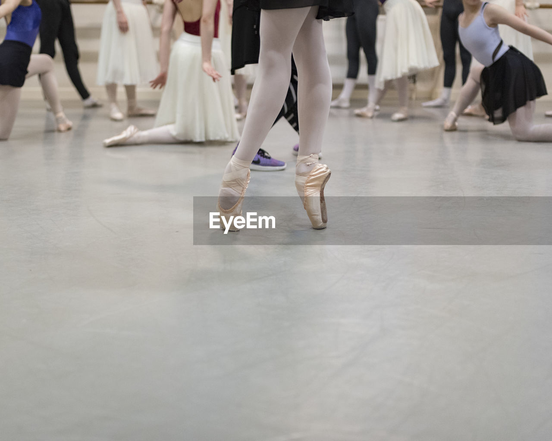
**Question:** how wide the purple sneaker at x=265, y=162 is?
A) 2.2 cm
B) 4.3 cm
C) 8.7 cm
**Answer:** C

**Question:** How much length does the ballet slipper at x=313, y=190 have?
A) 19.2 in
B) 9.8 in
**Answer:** B

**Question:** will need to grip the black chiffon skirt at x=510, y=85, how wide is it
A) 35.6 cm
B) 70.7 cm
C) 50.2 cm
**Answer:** A

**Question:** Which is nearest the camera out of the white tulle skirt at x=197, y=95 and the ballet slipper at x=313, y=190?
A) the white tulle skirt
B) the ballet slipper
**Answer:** B

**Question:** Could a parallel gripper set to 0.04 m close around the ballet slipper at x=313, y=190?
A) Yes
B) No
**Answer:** B

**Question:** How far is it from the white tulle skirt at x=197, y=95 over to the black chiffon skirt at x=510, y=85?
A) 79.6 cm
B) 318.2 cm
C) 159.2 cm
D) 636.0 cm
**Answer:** C

